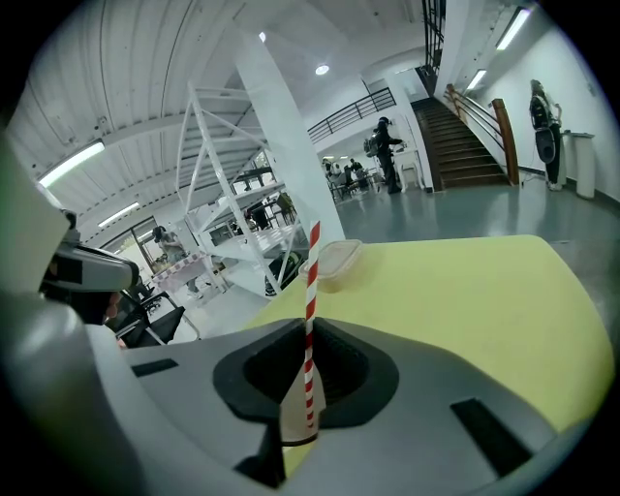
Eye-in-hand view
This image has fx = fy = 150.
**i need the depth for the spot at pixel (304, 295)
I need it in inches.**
Roughly 13.1 inches.

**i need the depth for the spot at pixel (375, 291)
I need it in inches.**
Roughly 10.5 inches.

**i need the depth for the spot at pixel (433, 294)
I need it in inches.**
Roughly 7.9 inches.

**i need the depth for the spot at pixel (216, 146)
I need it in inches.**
Roughly 32.7 inches.

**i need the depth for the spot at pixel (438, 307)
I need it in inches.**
Roughly 6.9 inches.

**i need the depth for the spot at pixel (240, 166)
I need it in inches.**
Roughly 57.8 inches.

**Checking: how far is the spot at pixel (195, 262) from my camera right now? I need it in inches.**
Roughly 71.2 inches.

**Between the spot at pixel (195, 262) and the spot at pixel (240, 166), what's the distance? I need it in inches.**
Roughly 58.4 inches.

